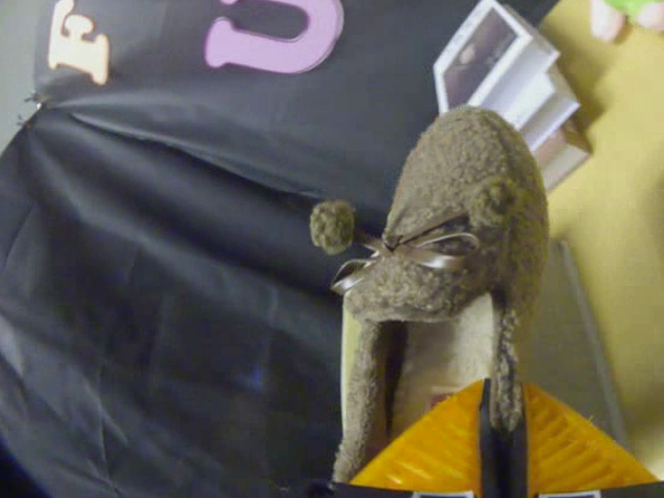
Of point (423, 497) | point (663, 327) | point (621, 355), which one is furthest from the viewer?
point (621, 355)

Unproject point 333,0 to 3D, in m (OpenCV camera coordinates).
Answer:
(-0.064, -0.576, 0.686)

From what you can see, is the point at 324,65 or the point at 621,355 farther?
the point at 324,65

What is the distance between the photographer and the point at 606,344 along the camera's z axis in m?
0.254

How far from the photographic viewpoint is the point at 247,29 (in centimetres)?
78.2

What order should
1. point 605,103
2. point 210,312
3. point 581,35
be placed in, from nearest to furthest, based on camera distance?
point 605,103 < point 581,35 < point 210,312

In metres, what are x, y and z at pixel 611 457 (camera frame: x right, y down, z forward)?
(0.062, 0.064, 0.069)

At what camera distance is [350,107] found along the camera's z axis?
0.908m

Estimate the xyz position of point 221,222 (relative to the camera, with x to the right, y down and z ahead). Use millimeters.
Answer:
(-301, -73, 1022)

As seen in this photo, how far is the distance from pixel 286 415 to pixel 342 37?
921 mm

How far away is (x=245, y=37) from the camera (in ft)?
2.636

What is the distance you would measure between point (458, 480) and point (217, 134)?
112.2cm

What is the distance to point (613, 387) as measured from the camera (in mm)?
233

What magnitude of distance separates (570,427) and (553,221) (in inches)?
13.00

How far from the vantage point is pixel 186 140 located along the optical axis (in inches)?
42.86

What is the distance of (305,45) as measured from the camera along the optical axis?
2.608 ft

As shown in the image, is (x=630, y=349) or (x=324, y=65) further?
(x=324, y=65)

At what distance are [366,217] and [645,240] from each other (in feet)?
3.128

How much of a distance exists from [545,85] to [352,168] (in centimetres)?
76.7

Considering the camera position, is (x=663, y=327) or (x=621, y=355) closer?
(x=663, y=327)

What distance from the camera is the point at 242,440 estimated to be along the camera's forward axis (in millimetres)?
751

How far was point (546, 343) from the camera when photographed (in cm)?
24.5

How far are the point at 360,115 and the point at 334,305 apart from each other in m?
0.524
